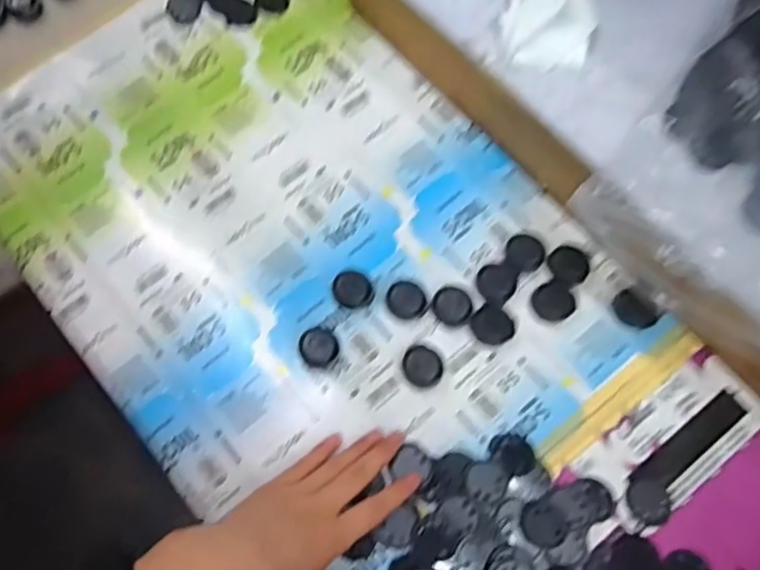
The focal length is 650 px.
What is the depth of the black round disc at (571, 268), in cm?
47.1
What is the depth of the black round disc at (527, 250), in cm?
47.6
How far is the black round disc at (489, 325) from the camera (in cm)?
46.0
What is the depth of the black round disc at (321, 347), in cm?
46.0
